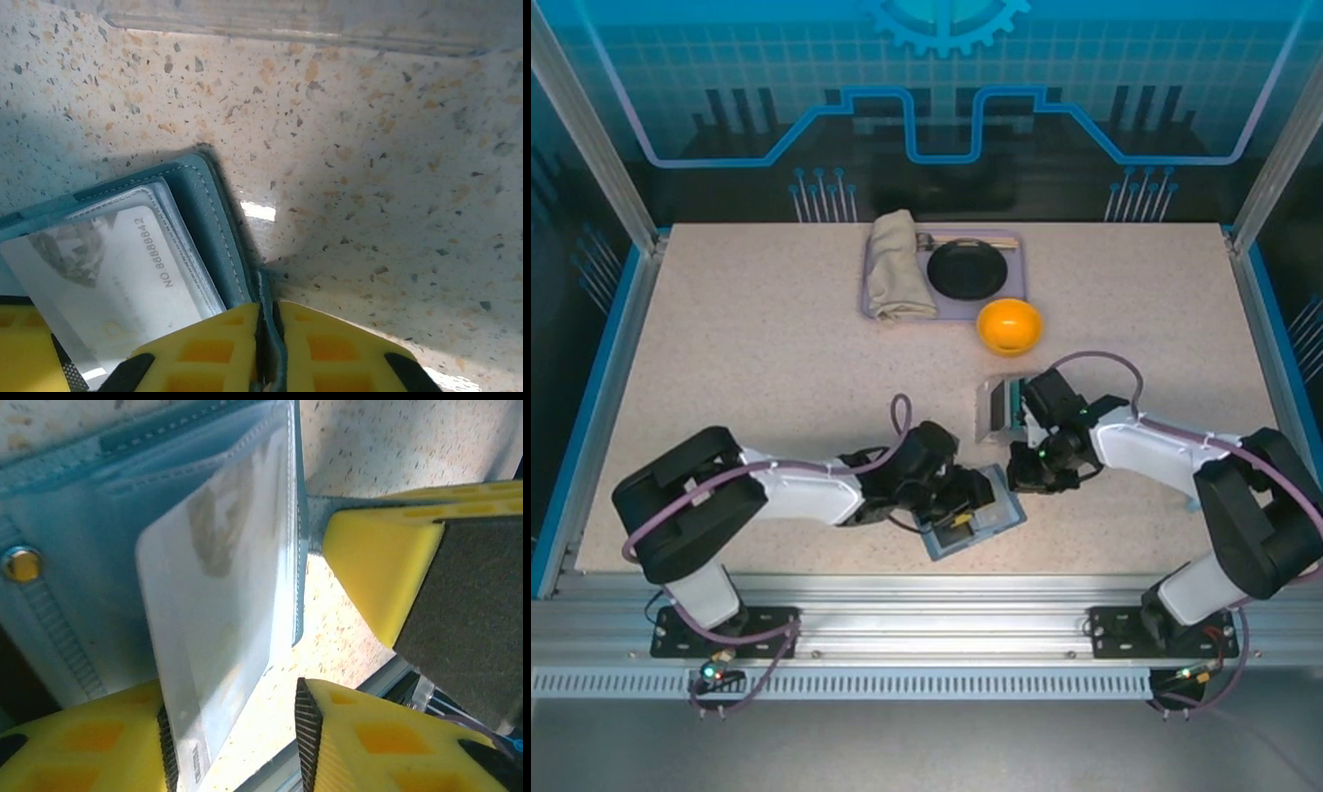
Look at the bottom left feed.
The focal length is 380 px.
- please estimate depth for the card holder at (60, 490)
- Looks like 6.6 cm.
- In the camera on the hand, the card holder at (60, 490) is how much up or down from the gripper center line?
- Estimate: 5.3 cm up.
- Compute the x-y correction (end-effector frame, no approach) needed to point the gripper at the pale credit card at (216, 607).
- Translate 0.6 cm left and 2.3 cm up.
- How far forward is the pale credit card at (216, 607), measured from the fingertips along where the gripper points?
- About 0.5 cm.
